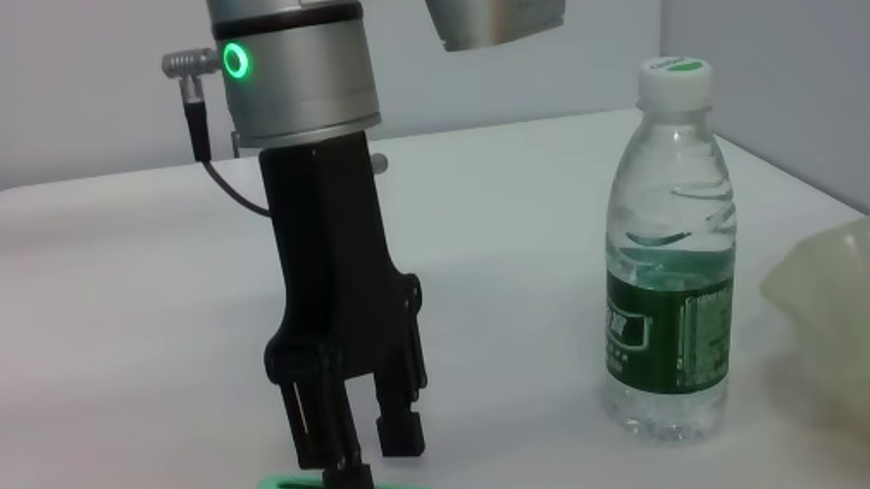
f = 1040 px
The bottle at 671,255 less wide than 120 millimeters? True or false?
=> true
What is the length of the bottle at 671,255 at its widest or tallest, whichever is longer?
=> ~180 millimeters
